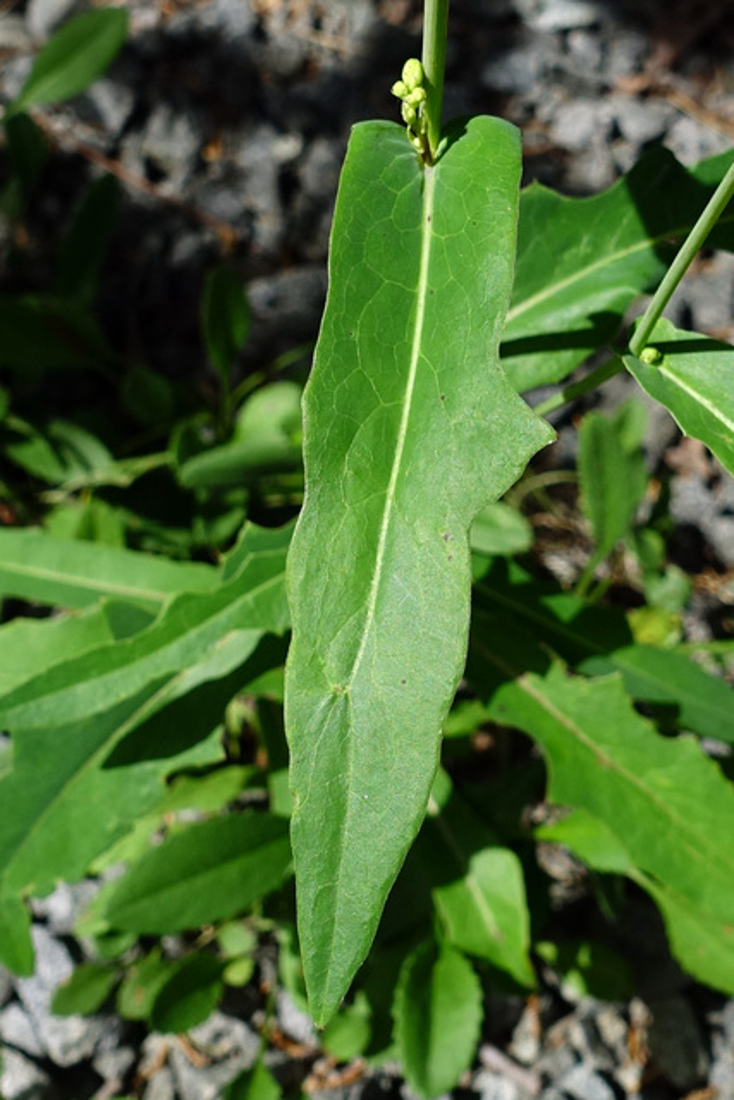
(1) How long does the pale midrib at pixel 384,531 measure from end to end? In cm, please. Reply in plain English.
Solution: It measures roughly 8.9 cm.
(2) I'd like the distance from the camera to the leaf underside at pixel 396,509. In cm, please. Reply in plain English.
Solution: The leaf underside at pixel 396,509 sits about 15.6 cm away.
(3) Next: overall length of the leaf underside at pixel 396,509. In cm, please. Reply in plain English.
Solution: It's 9.1 cm long.
